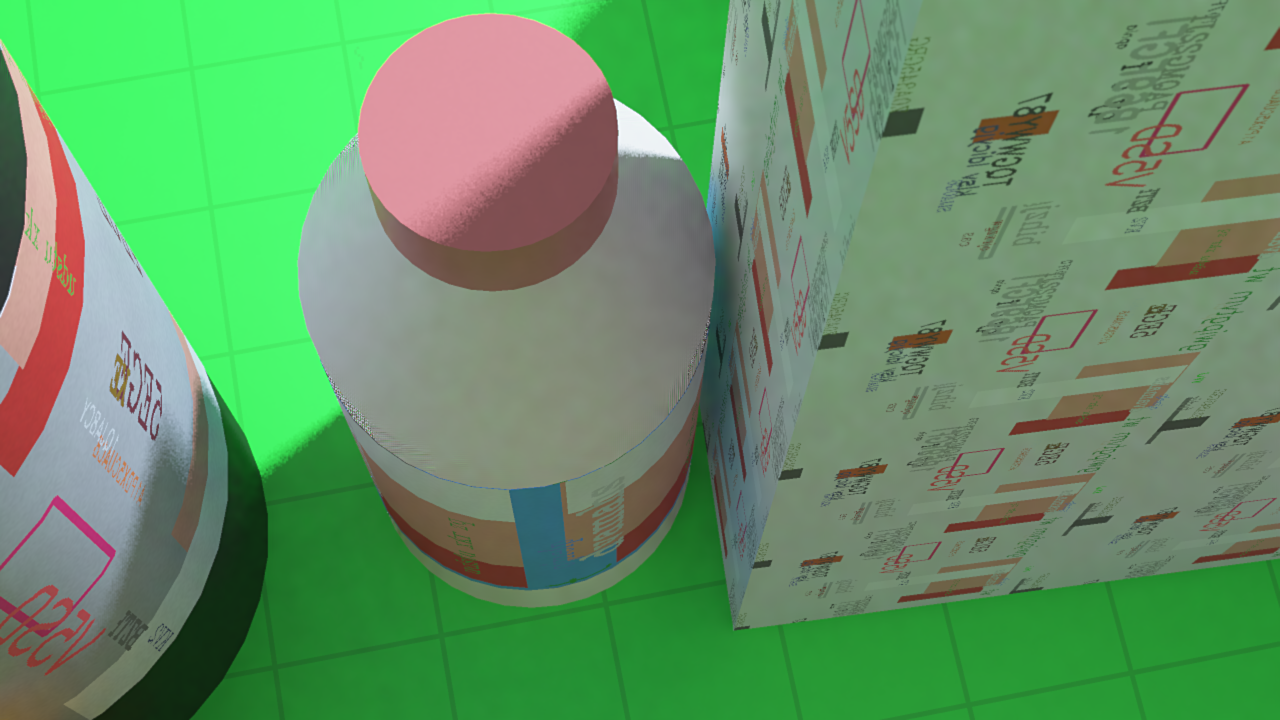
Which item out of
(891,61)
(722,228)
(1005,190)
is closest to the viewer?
(891,61)

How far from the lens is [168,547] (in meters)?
0.289

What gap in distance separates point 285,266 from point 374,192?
14.8cm

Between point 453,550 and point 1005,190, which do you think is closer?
point 1005,190

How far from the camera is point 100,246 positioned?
0.245m

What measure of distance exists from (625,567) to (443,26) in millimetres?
136

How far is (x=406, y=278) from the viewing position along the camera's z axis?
0.812ft

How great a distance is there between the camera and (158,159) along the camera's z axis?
381 millimetres

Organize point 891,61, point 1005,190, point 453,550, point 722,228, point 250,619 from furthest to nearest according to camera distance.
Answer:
point 250,619
point 453,550
point 722,228
point 1005,190
point 891,61

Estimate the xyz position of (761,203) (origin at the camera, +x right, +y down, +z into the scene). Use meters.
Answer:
(0.014, -0.018, 0.238)

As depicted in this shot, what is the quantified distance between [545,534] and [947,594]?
0.082 m

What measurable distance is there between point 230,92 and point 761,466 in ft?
0.523

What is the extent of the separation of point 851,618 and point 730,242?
101mm

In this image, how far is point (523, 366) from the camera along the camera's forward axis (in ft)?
0.829

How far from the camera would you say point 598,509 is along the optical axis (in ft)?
0.981

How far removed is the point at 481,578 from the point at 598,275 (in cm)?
10.1

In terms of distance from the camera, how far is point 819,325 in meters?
0.204

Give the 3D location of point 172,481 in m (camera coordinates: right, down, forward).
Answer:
(-0.065, 0.017, 0.283)

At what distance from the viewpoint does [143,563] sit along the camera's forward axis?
281 mm

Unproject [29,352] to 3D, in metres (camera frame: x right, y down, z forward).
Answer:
(-0.065, -0.001, 0.217)

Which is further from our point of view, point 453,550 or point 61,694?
point 453,550

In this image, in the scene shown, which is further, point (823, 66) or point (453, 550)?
point (453, 550)

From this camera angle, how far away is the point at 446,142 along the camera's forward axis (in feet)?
0.762
